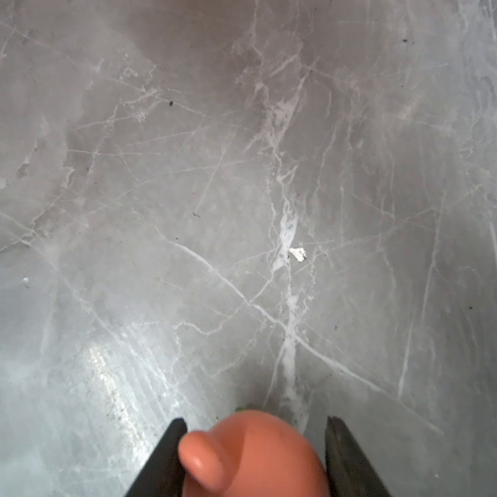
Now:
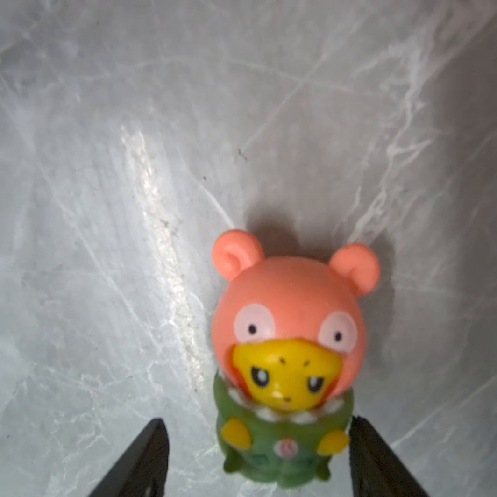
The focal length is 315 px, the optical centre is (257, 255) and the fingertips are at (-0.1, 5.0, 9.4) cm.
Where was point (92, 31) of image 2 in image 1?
[92, 188]
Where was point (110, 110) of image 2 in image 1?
[108, 224]
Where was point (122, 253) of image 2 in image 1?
[131, 314]
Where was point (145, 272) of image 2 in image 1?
[150, 322]
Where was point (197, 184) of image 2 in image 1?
[173, 243]
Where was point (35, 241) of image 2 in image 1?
[59, 338]
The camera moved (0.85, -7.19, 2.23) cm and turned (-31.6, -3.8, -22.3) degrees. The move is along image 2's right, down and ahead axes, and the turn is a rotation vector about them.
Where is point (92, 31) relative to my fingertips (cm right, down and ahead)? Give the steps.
In image 1: (92, 188)
Lens distortion: small
With the camera's turn undone = (92, 188) rotated by (31.6, 3.8, 22.3) degrees = (149, -123)
Disparity in y = -123 - 31 = -154 px
Pixels from centre = -123 - 255 = -378 px
Depth = (focal length * move down - pixels from centre * move ahead) / disparity = (315 * (-7.19) - (-378) * 2.23) / (-154) = (-2264.85 - (-842.94)) / (-154) = -1421.91 / (-154) = 9.2 cm
Right of the camera ~ -4.8 cm
Down from the camera ~ -6.2 cm
Offset = (right, down, depth) - fingertips = (-4.8, -6.2, 9.2) - (-0.1, 5.0, 9.4) = (-4.7, -11.2, -0.2) cm
If I closed now, would that point be between the fingertips? no
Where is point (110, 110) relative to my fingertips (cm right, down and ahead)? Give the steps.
In image 1: (108, 224)
Lens distortion: small
With the camera's turn undone = (108, 224) rotated by (31.6, 3.8, 22.3) degrees = (160, -49)
Disparity in y = -49 - 110 = -159 px
Pixels from centre = -49 - 255 = -304 px
Depth = (focal length * move down - pixels from centre * move ahead) / disparity = (315 * (-7.19) - (-304) * 2.23) / (-159) = (-2264.85 - (-677.92)) / (-159) = -1586.93 / (-159) = 10.0 cm
Right of the camera ~ -4.6 cm
Down from the camera ~ -4.3 cm
Offset = (right, down, depth) - fingertips = (-4.6, -4.3, 10.0) - (-0.1, 5.0, 9.4) = (-4.5, -9.3, 0.6) cm
If I closed now, would that point be between the fingertips? no
